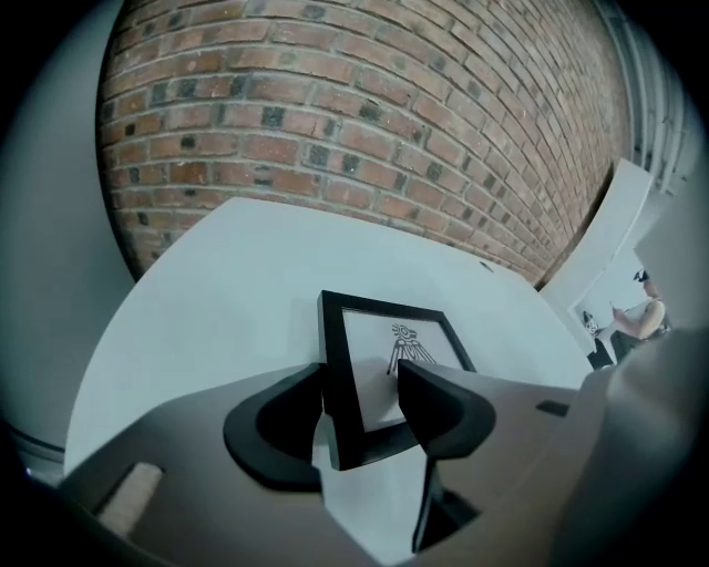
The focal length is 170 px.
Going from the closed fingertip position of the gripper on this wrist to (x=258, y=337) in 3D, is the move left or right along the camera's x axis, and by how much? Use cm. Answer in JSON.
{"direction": "left", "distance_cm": 8.7}

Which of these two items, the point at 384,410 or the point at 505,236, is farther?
the point at 505,236

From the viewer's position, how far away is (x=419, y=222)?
1.417 feet

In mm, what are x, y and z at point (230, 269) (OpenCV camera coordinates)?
(-139, -14, 159)

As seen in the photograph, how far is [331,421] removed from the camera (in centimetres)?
7.6

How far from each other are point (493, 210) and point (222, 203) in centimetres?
76.9

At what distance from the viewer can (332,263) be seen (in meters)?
0.225

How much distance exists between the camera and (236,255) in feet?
0.581

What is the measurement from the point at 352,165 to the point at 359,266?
23.2cm

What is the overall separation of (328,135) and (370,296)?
314 millimetres

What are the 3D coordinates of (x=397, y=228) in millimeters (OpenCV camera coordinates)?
(107, -146, 434)

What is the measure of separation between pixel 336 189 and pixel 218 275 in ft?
0.954

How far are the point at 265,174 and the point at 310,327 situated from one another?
1.084 ft

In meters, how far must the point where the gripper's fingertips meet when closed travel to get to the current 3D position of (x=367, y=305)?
0.041

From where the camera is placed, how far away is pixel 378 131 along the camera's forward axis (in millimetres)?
266

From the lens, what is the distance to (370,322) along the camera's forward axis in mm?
125

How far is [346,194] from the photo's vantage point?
349mm

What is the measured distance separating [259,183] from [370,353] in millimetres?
380

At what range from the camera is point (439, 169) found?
33.7cm

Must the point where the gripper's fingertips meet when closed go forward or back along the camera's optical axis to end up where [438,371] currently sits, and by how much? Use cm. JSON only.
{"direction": "back", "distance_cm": 3.8}

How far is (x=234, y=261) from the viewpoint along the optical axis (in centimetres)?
16.8

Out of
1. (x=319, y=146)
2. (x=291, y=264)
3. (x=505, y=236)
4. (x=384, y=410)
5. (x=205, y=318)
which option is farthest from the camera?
(x=505, y=236)

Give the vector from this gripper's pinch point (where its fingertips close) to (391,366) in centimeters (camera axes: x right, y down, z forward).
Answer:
(1.6, 0.6, 0.0)

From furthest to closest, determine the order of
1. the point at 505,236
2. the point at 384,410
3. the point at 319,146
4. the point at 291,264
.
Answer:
the point at 505,236 → the point at 319,146 → the point at 291,264 → the point at 384,410

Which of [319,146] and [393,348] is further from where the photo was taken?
[319,146]

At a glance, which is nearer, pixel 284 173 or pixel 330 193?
pixel 284 173

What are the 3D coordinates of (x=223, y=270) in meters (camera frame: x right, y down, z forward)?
(-0.146, -0.013, 0.154)
